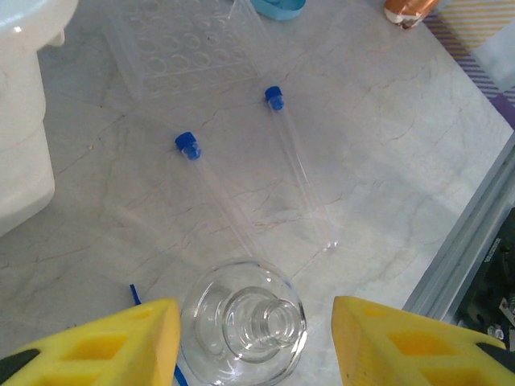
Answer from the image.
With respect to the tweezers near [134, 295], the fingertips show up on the right side of the frame.
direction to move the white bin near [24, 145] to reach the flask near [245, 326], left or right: right
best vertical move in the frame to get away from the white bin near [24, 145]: down
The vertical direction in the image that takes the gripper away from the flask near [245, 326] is up.
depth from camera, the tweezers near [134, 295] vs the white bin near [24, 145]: farther
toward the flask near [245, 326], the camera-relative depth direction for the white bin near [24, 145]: farther
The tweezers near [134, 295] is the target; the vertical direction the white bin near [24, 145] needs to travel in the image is down.
